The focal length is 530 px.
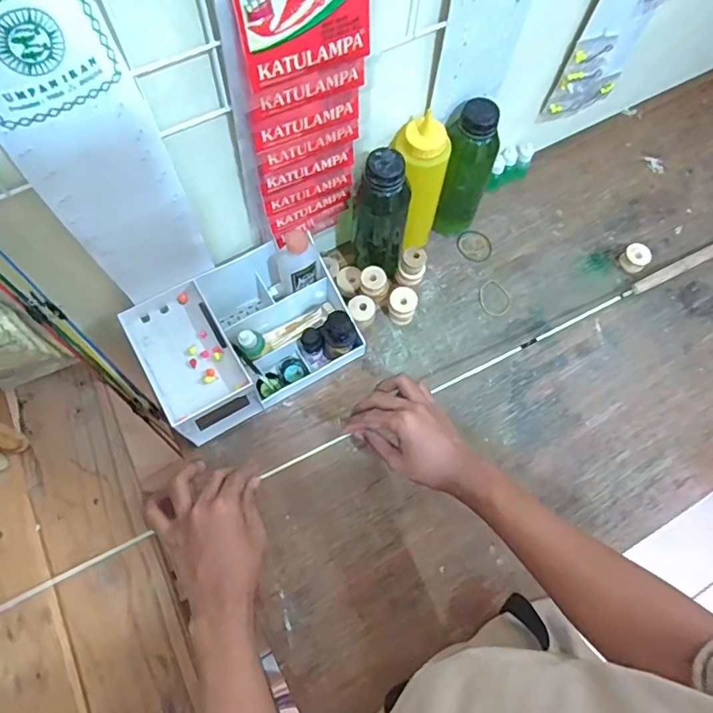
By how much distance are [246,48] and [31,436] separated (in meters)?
0.42

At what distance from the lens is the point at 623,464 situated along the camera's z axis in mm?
631

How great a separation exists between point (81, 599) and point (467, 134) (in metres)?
0.60

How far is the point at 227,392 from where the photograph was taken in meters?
0.56

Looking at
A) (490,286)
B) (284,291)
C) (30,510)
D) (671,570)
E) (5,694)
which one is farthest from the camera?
(671,570)

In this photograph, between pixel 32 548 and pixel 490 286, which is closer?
pixel 32 548

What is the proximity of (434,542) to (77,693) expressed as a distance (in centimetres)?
35.8

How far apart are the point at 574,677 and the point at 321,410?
14.70 inches

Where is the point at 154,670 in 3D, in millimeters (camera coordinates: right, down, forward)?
(-176, 274, 466)

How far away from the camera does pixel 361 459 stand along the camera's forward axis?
612mm

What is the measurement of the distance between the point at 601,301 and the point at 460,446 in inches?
12.97

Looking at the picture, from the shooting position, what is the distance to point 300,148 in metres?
0.48

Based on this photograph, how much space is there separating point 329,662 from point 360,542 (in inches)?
4.72

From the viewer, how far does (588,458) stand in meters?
0.63

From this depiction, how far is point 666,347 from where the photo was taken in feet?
2.25

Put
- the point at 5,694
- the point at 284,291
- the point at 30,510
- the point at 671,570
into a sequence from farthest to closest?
1. the point at 671,570
2. the point at 284,291
3. the point at 30,510
4. the point at 5,694

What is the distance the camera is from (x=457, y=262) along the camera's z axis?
713 mm

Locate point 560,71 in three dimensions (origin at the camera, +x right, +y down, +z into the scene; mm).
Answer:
(244, -341, 637)

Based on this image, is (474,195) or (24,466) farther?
(474,195)

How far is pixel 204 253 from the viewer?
550mm

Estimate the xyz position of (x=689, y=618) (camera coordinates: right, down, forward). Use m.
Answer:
(0.231, 0.182, 0.370)

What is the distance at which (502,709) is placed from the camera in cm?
33.4

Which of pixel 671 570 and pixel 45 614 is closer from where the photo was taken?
pixel 45 614
